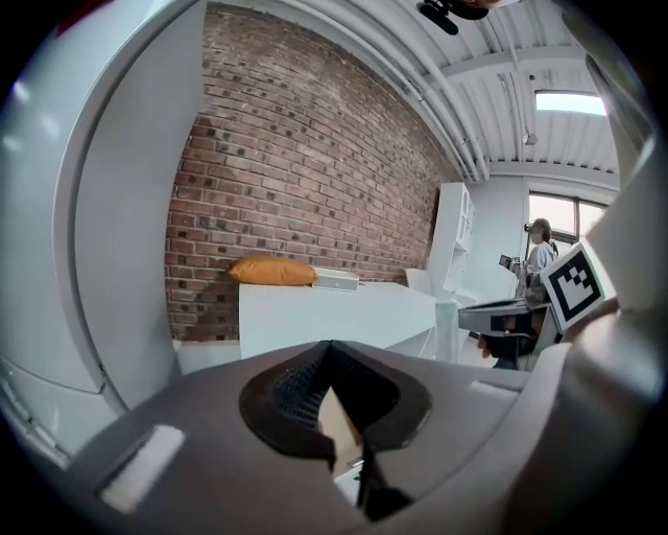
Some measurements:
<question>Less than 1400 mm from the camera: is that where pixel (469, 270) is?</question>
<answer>no</answer>
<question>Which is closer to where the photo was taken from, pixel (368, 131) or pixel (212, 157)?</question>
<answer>pixel (212, 157)</answer>
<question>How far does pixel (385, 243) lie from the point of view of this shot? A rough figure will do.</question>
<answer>1260 mm</answer>
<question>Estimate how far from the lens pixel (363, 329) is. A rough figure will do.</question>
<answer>469 mm</answer>
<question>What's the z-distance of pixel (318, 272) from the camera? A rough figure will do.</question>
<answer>802 mm</answer>
